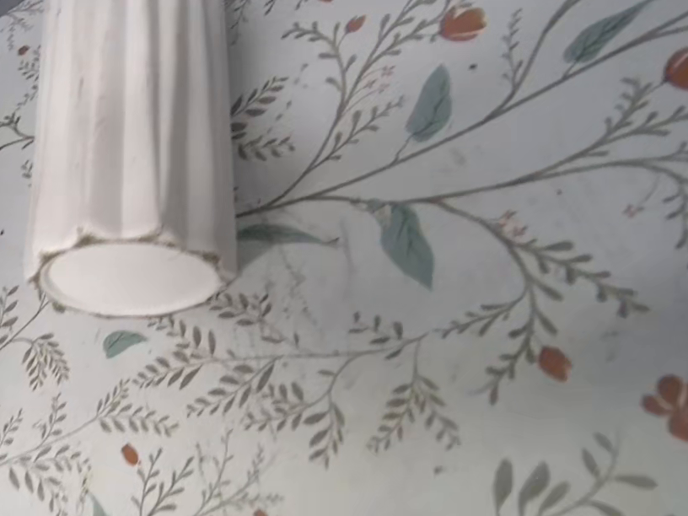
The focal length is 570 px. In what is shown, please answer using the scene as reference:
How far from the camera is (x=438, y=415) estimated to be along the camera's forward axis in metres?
0.21

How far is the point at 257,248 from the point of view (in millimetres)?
247

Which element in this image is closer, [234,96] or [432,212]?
[432,212]

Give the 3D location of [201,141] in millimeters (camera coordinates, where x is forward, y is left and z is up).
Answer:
(207, 51, 40)

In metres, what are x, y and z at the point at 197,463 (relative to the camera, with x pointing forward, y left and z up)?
(0.217, 0.056, -0.077)

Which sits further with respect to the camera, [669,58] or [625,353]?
[669,58]

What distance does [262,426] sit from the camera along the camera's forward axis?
0.22m

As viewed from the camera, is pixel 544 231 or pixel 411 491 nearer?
pixel 411 491

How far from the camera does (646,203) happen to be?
0.23 meters

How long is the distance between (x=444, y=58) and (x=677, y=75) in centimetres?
7.1

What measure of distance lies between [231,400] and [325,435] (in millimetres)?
38

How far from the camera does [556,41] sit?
257mm

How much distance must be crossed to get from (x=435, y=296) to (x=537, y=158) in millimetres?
57

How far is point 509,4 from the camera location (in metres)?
0.27

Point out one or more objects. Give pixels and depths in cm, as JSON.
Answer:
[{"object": "white ribbed vase", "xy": [130, 82], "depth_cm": 19.6}]

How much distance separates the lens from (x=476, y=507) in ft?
0.66

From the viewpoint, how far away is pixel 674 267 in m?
0.22

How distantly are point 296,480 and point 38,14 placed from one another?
30.8cm
